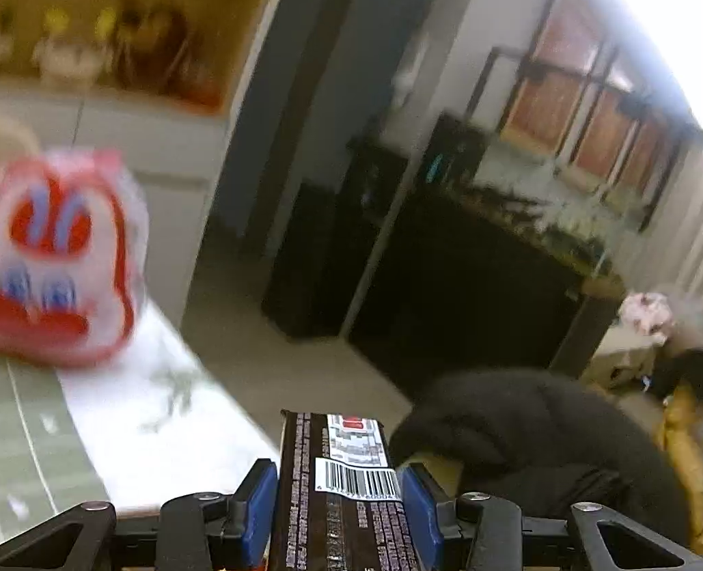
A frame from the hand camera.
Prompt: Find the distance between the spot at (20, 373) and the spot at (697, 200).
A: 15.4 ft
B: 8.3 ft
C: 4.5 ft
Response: A: 15.4 ft

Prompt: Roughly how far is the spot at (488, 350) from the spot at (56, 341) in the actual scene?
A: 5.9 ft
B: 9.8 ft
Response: A: 5.9 ft

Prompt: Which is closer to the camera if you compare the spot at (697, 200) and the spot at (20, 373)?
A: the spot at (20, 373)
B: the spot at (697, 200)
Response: A: the spot at (20, 373)

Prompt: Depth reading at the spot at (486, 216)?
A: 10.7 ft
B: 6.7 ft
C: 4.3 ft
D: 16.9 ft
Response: B: 6.7 ft

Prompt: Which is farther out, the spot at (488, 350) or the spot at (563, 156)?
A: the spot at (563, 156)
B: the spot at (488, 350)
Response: A: the spot at (563, 156)

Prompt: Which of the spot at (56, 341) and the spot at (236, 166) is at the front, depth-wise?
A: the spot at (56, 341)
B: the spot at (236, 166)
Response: A: the spot at (56, 341)

